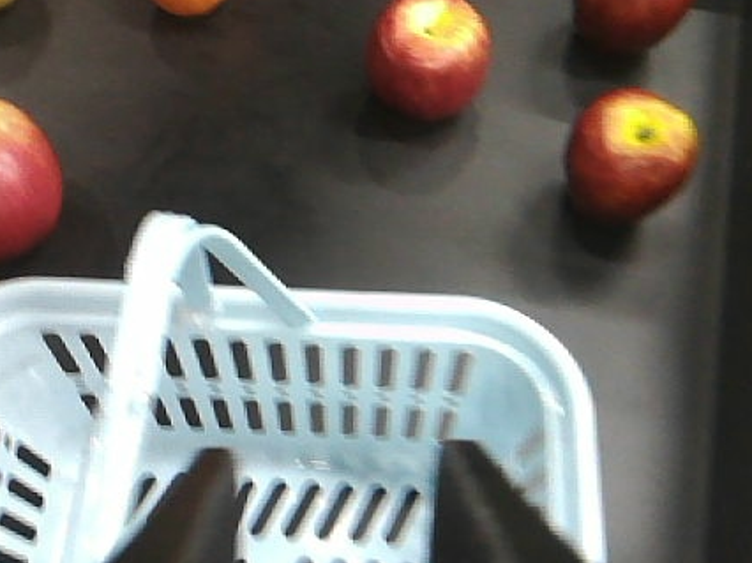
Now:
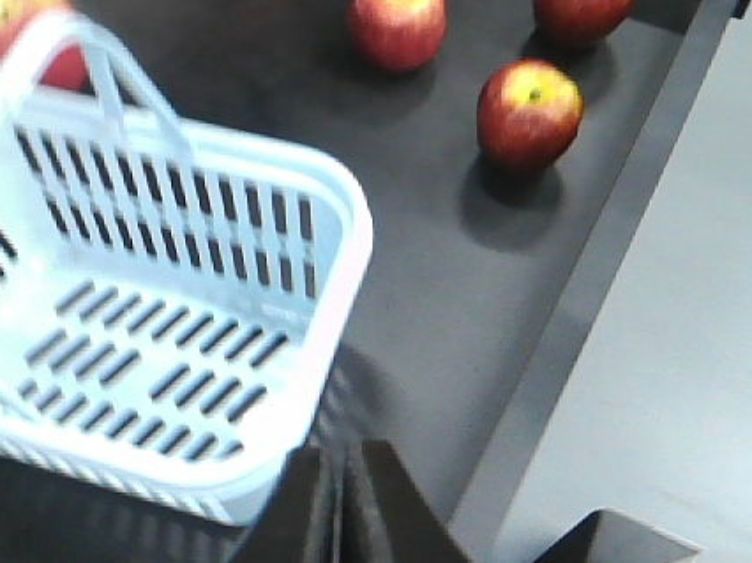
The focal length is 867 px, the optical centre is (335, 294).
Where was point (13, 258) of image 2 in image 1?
[47, 475]
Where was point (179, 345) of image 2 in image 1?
[288, 534]
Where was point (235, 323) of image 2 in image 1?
[349, 488]
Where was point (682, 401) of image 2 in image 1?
hidden
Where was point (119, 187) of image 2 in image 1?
[191, 371]
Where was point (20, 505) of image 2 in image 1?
out of view
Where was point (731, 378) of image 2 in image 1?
hidden
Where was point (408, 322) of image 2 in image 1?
hidden
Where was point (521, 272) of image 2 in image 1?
[663, 344]
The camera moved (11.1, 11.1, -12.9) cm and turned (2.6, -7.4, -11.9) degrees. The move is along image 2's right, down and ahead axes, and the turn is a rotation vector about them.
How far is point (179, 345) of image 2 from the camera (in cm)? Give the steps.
In image 1: (288, 534)
Lens distortion: small
Without the rotation = (288, 534) rotated by (-2.6, 7.4, 11.9) degrees = (346, 573)
Parallax in y = 573 − 345 = 228 px
Pixels from centre = 573 − 294 = 279 px
Depth = (focal length × move down − pixels from centre × move ahead) ÷ parallax = (867 × 11.1 − 279 × (-12.9)) ÷ 228 = (9623.7 − (-3599.1)) ÷ 228 = 13222.8 ÷ 228 = 58.0 cm
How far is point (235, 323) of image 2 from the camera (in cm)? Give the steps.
In image 1: (349, 488)
Lens distortion: small
Without the rotation = (349, 488) rotated by (-2.6, 7.4, 11.9) degrees = (416, 542)
Parallax in y = 542 − 323 = 219 px
Pixels from centre = 542 − 294 = 248 px
Depth = (focal length × move down − pixels from centre × move ahead) ÷ parallax = (867 × 11.1 − 248 × (-12.9)) ÷ 219 = (9623.7 − (-3199.2)) ÷ 219 = 12822.9 ÷ 219 = 58.6 cm
